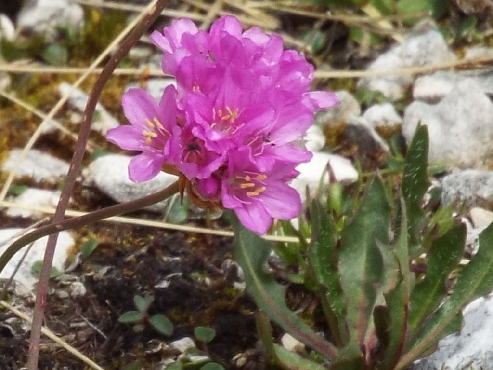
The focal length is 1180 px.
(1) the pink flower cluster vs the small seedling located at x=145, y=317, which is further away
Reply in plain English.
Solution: The small seedling is further.
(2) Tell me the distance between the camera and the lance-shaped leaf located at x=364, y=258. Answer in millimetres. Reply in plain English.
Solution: 158 mm.
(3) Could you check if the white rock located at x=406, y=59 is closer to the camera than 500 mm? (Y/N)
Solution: Y
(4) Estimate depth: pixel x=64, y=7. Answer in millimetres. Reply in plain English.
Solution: 235 mm or so.
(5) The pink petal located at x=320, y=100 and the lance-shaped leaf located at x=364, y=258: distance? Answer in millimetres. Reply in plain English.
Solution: Close to 27 mm.
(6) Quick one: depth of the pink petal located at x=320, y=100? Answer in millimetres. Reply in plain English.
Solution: About 141 mm.
